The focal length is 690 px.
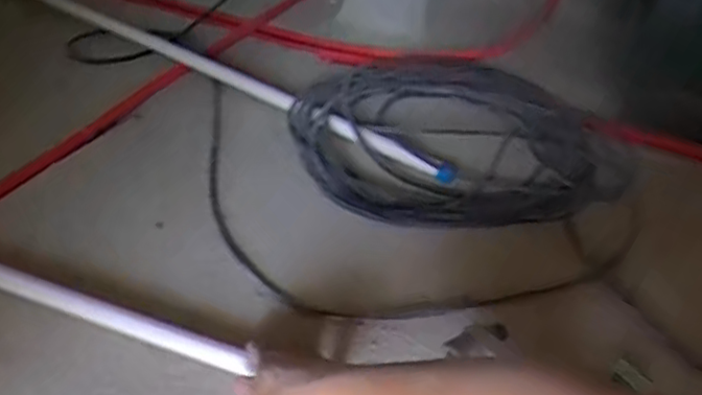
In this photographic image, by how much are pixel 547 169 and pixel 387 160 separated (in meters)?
0.233

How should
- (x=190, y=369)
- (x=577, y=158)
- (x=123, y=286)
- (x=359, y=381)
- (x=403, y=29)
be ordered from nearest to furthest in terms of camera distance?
(x=359, y=381) → (x=190, y=369) → (x=123, y=286) → (x=577, y=158) → (x=403, y=29)

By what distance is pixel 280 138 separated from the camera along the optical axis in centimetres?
101.2

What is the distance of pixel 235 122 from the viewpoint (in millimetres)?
1054

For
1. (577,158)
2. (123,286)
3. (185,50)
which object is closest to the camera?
(123,286)

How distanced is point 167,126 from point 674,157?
2.628 ft

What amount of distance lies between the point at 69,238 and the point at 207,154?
26.0cm

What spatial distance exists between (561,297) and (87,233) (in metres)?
0.584

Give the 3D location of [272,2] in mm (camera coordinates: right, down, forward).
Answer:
(-159, -393, 1391)

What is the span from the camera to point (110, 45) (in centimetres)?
121.4

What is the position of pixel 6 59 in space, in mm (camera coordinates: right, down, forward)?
(-561, -226, 1123)

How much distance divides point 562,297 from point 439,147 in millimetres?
346

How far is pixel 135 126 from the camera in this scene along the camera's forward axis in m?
1.067

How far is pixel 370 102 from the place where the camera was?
1.122 metres

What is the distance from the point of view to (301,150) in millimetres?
984

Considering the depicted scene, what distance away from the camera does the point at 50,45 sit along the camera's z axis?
1189 mm

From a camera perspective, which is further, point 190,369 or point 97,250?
point 97,250

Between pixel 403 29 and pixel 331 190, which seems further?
pixel 403 29

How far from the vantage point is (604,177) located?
1.035 meters

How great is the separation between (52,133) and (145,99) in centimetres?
16.1

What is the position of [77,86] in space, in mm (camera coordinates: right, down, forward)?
(-484, -197, 1220)

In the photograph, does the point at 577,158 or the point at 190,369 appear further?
the point at 577,158

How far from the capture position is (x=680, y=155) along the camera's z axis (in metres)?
1.091
